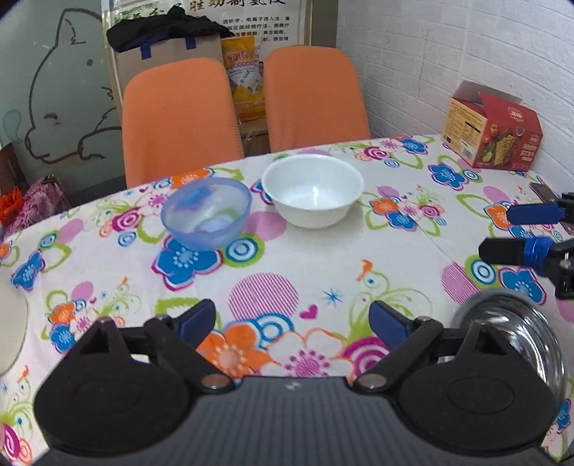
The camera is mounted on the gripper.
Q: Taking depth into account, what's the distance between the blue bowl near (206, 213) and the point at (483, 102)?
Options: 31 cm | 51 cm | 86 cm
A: 51 cm
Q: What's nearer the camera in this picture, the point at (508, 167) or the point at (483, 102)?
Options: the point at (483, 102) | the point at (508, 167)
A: the point at (483, 102)
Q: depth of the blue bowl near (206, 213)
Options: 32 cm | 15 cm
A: 32 cm
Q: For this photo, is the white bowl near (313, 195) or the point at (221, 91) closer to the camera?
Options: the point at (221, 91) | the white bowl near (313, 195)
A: the white bowl near (313, 195)
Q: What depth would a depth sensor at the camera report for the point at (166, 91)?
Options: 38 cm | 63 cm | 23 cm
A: 63 cm
